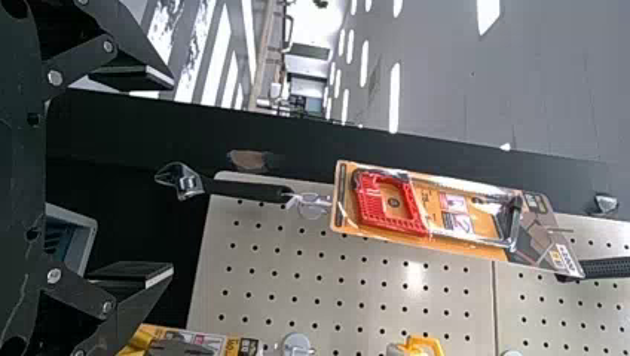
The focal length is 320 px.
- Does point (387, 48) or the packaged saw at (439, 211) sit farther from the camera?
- Point (387, 48).
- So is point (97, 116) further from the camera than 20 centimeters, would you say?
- Yep.
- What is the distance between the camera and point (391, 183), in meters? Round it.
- Approx. 0.41 meters.
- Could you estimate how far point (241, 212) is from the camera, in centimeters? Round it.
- Approx. 44 centimeters.
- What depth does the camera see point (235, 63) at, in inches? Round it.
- Approx. 123 inches.
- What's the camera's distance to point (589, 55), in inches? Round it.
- Approx. 87 inches.
